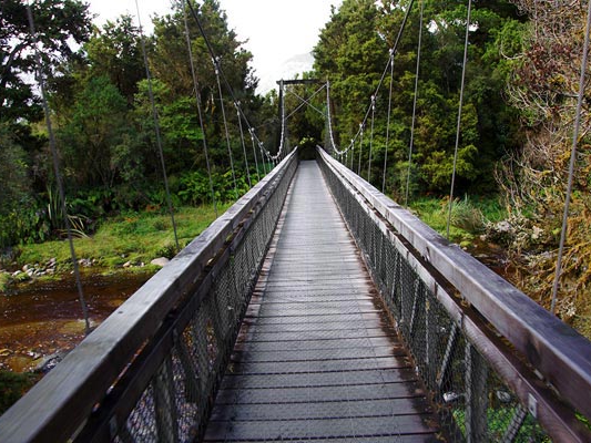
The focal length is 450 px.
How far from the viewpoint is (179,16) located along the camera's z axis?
19.0 metres

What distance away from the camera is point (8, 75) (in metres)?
15.1

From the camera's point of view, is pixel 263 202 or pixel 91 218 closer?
pixel 263 202

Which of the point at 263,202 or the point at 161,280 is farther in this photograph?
the point at 263,202

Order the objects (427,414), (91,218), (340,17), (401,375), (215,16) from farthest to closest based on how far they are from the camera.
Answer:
(340,17) → (215,16) → (91,218) → (401,375) → (427,414)

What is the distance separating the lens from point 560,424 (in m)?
0.79

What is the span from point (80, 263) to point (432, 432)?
12.4 meters

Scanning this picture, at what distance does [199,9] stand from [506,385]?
23037 mm

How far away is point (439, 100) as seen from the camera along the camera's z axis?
16404mm

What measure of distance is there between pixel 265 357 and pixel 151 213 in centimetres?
1572

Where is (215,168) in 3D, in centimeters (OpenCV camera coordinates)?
(-347, -229, 1946)

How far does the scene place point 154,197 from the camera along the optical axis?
57.5ft

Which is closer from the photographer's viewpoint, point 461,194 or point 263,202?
point 263,202

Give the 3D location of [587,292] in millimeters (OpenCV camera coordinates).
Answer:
(2991, 734, 4559)

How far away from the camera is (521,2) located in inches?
237

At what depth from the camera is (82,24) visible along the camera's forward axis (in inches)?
647

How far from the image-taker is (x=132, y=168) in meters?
16.9

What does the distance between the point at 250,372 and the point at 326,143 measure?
21466 millimetres

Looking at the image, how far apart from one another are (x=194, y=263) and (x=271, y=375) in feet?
2.14

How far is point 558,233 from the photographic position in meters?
6.05

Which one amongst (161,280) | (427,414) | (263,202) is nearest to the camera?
(161,280)

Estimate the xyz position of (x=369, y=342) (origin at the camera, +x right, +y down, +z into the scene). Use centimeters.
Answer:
(36, 59, 216)

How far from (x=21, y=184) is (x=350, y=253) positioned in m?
11.0
